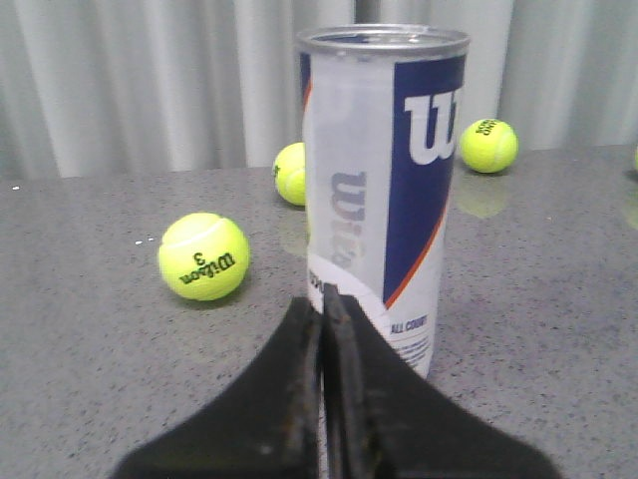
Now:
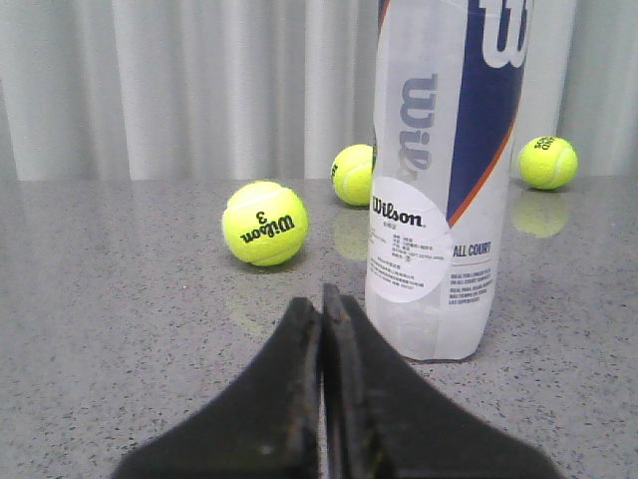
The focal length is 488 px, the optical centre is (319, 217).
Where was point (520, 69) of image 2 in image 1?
[450, 157]
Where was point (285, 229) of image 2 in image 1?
[225, 267]
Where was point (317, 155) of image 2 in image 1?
[259, 145]
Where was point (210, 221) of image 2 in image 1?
[149, 236]
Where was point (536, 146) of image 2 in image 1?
[478, 131]
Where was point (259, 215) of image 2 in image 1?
[197, 256]
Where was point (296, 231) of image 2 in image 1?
[237, 266]
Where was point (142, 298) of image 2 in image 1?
[78, 355]
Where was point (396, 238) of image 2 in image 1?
hidden
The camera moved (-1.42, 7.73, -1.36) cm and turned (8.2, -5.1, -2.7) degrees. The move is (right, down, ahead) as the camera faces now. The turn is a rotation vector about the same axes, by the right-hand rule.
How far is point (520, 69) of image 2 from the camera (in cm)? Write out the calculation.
Same point in image 1: (450, 157)
Lens distortion: small
Corrected for the turn = (450, 157) rotated by (-8.2, 5.1, 2.7) degrees = (498, 234)
Parallax in y = 234 - 69 = 165 px
Pixels from centre = 234 - 217 = 17 px
Depth = (focal length × move down - pixels from centre × move ahead) / parallax = (488 × 7.73 - 17 × (-1.36)) / 165 = (3772.24 - (-23.12)) / 165 = 3795.36 / 165 = 23.0 cm
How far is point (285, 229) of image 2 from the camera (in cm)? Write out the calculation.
Same point in image 1: (225, 267)
Lens distortion: small
Corrected for the turn = (225, 267) rotated by (-8.2, 5.1, 2.7) degrees = (264, 334)
Parallax in y = 334 - 229 = 105 px
Pixels from centre = 334 - 217 = 117 px
Depth = (focal length × move down - pixels from centre × move ahead) / parallax = (488 × 7.73 - 117 × (-1.36)) / 105 = (3772.24 - (-159.12)) / 105 = 3931.36 / 105 = 37.4 cm
